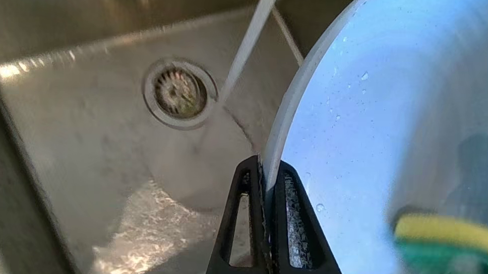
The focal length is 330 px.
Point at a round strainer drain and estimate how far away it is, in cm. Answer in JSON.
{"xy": [180, 92], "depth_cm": 51.6}
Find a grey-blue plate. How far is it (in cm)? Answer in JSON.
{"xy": [402, 130], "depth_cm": 17.7}
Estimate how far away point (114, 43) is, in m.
0.49
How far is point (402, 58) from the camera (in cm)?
15.8
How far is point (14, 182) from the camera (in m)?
0.35
